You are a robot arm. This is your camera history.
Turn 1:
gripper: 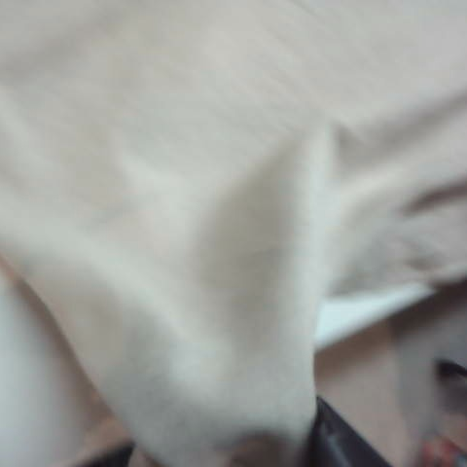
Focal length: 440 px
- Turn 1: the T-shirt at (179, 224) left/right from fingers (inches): right: 0.4
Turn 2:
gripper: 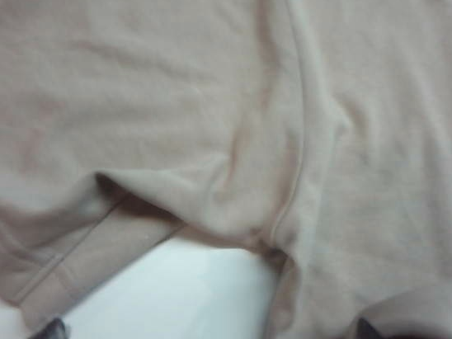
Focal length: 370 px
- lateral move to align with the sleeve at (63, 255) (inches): left: 2.8
